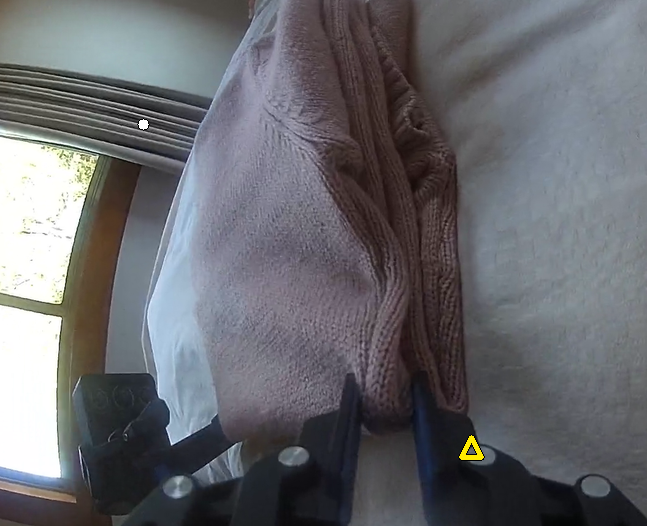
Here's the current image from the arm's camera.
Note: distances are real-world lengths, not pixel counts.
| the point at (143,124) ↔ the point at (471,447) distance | 1523 mm. |
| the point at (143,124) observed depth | 1271 mm. |
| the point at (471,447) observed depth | 73 mm. |
